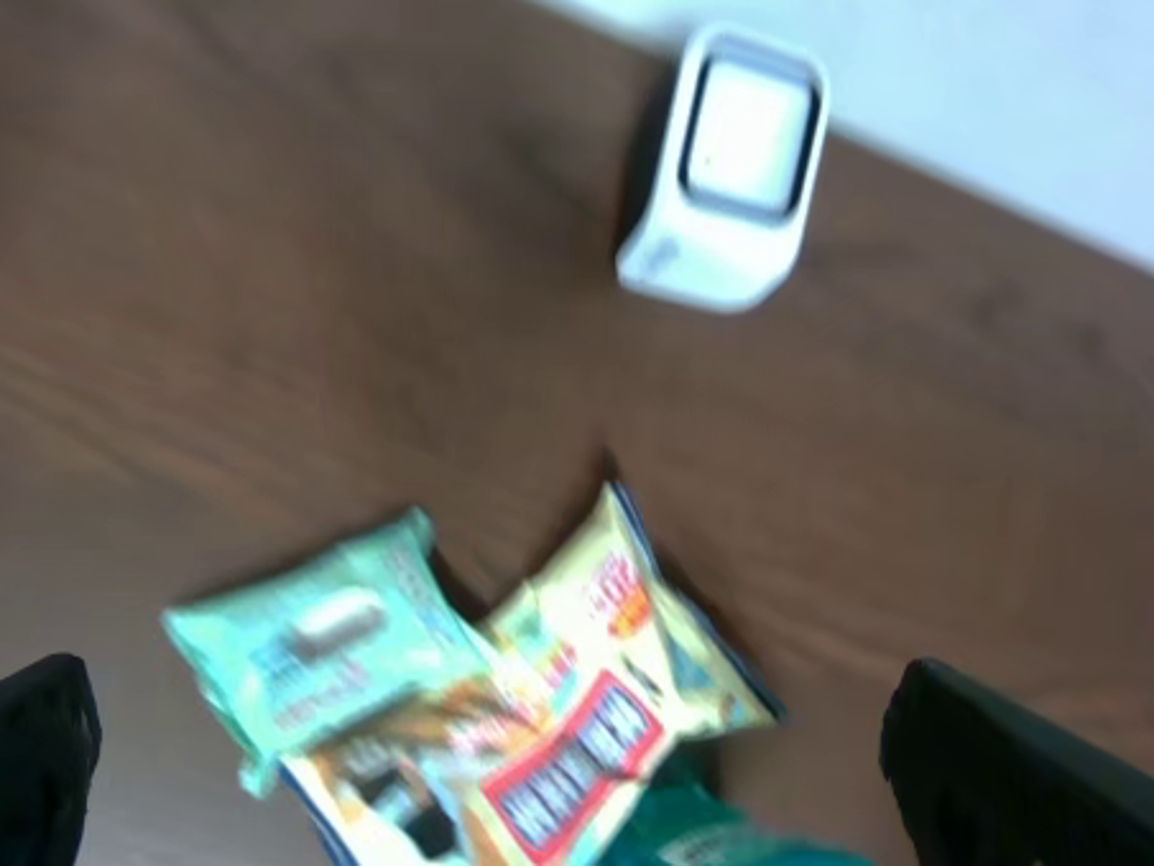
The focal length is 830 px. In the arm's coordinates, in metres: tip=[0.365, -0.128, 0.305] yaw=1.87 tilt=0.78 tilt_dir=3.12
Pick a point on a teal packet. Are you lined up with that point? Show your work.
Teal packet: pixel (335, 639)
Where the gripper would land if lowered straight down: (283, 662)
Error right in the image ≈ 0.021 m
Error up in the image ≈ 0.010 m
Image right, in the arm's axes = (cos(yaw), sin(yaw)) = (cos(1.87), sin(1.87)) = (-0.295, 0.956)
Image up, in the arm's axes = (-sin(yaw), cos(yaw)) = (-0.956, -0.295)
Move = error right × image right + error up × image up = 0.021 × (-0.295, 0.956) + 0.010 × (-0.956, -0.295) = (-0.016, 0.017) m
New position = tip + move = (0.365, -0.128) + (-0.016, 0.017) = (0.349, -0.111) m
Length of the move = √((-0.016)² + 0.017²) = 0.023 m
Lined up (within 0.02 m)? 0.023 ≥ 0.02, so no
